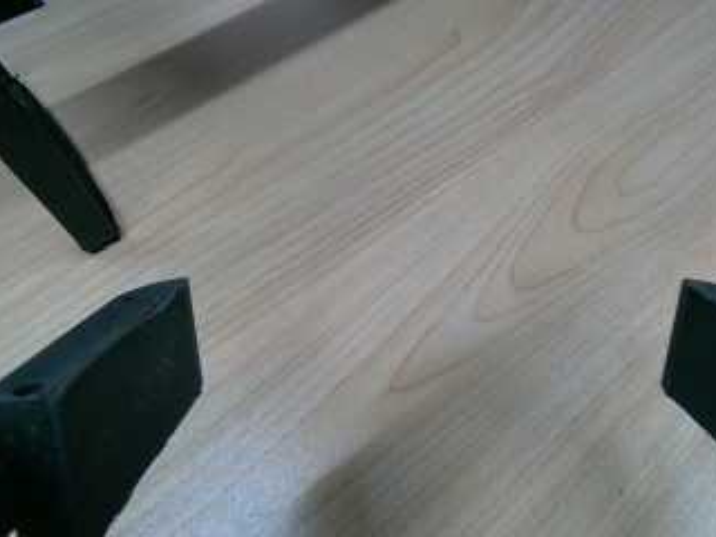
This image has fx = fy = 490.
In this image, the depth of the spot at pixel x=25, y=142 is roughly 9.9 inches.
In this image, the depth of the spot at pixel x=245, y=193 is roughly 12.5 inches.
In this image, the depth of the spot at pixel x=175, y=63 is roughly 18.6 inches.
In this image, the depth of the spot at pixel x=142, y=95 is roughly 17.4 inches.
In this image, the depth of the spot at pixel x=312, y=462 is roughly 7.7 inches.
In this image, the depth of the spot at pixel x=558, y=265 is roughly 9.1 inches.
